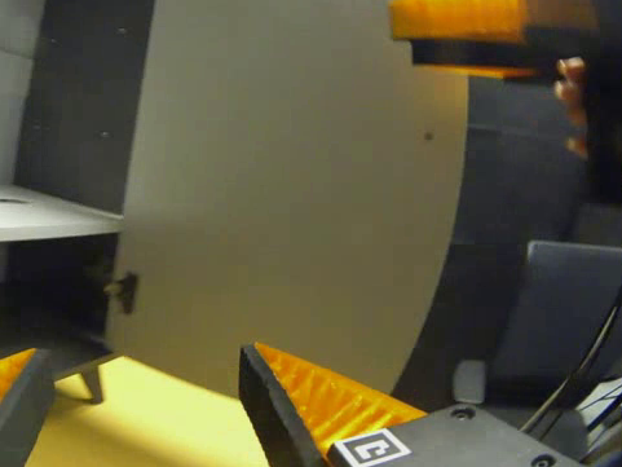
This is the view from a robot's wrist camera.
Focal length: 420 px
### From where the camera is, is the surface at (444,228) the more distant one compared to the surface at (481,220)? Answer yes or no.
no

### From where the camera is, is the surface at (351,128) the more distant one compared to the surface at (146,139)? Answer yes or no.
no

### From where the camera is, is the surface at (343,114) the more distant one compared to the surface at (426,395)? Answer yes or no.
no

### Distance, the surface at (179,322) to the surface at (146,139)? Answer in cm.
24.8 cm

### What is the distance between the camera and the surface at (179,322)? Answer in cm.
45.4 cm

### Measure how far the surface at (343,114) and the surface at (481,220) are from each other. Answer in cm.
116.5 cm

